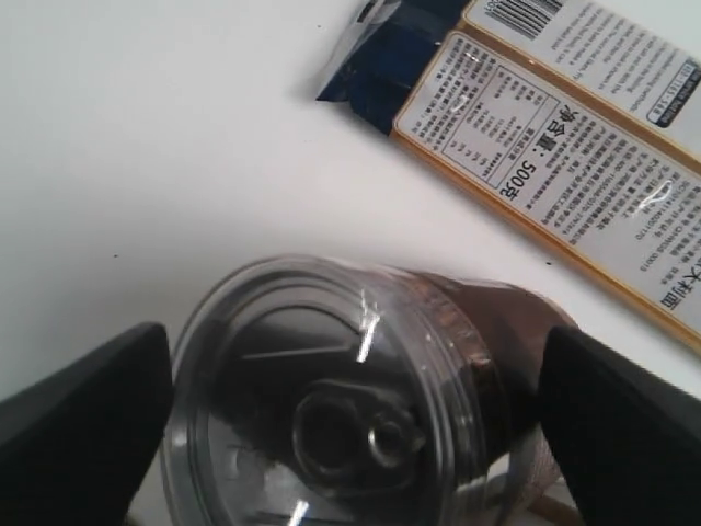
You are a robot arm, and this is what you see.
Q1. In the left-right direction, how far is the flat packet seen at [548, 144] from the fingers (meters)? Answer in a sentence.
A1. Taken left-right from the claw, the flat packet seen at [548, 144] is located 0.074 meters right.

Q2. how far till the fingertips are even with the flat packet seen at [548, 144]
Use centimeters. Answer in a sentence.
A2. The forward offset of the flat packet seen at [548, 144] from the gripper's fingertips along the tool axis is 10.2 centimeters.

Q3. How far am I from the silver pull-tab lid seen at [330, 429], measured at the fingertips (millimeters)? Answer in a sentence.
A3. The straight-line distance between the gripper tips and the silver pull-tab lid seen at [330, 429] is 16 millimeters.

